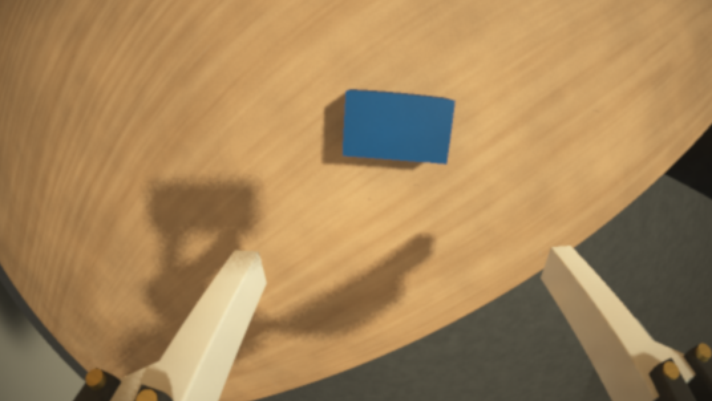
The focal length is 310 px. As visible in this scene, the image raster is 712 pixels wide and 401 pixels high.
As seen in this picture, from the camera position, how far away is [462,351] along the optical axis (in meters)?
1.355

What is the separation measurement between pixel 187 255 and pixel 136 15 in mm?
139

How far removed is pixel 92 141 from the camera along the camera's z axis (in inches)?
5.48

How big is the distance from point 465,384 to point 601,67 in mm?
1841

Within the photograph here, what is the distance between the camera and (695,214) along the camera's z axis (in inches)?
38.30

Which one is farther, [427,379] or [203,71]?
[427,379]

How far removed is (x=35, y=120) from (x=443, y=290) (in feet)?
1.017

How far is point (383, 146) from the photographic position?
0.113m

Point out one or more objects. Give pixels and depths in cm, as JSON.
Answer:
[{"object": "block", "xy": [397, 126], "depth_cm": 11.0}]

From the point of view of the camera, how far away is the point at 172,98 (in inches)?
5.05

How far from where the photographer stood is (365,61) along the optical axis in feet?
0.388

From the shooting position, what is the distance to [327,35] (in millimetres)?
115

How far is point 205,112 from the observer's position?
130 mm

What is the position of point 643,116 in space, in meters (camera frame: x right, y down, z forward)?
(0.157, -0.047, 0.111)

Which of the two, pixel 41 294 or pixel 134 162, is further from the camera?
pixel 41 294

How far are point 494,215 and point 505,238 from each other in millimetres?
15

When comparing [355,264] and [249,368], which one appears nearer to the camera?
[355,264]

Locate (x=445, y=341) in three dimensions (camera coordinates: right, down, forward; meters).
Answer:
(0.426, 0.682, 1.331)
